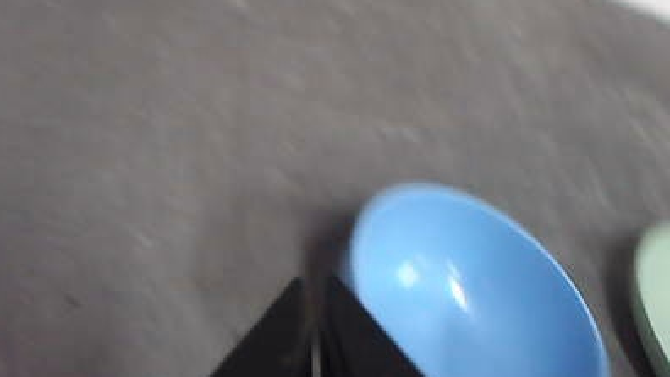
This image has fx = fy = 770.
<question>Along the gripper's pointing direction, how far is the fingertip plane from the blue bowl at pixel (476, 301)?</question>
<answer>23.9 cm</answer>
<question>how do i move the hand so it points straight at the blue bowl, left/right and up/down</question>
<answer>8.2 cm right, 16.2 cm down</answer>
